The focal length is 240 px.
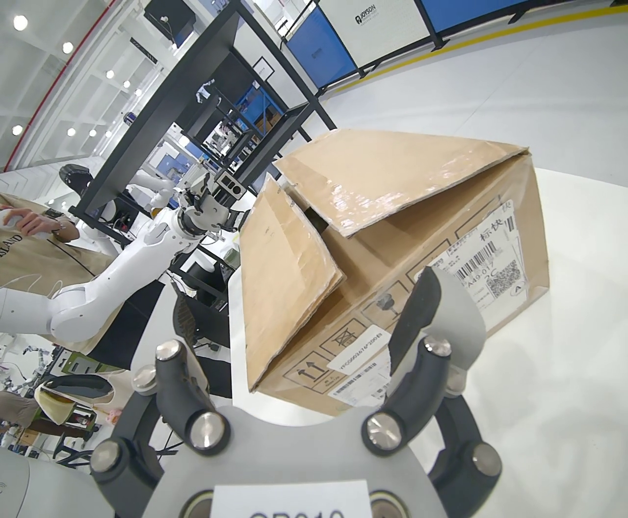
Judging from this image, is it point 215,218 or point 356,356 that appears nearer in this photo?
point 356,356

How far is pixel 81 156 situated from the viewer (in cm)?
433.6

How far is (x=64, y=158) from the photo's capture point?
420.2cm

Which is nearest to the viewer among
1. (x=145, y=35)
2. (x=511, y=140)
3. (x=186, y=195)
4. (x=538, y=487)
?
(x=538, y=487)

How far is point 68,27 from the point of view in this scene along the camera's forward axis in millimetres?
3034

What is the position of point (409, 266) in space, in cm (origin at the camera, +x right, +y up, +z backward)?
(6.4, -0.4, -14.5)

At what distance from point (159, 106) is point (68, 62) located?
511.1cm

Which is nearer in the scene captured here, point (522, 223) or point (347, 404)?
point (522, 223)

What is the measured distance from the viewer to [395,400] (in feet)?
0.21

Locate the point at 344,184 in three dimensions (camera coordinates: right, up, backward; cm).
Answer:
(3.1, 6.0, -19.1)

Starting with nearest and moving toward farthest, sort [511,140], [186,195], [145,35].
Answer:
[186,195] → [511,140] → [145,35]

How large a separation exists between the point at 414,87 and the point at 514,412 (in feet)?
8.21

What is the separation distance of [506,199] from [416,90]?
7.732ft

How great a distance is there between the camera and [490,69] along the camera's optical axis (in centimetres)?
138.5

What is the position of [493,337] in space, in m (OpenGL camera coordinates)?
(0.180, -0.074, -0.219)

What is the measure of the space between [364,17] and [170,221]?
10.386 feet

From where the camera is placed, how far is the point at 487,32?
1634mm

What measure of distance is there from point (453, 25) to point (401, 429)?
298.6cm

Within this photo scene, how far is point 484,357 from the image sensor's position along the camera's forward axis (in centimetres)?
21.6

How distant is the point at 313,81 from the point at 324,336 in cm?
456.7

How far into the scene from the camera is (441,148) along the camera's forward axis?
0.16 metres

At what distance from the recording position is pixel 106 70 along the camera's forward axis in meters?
3.73
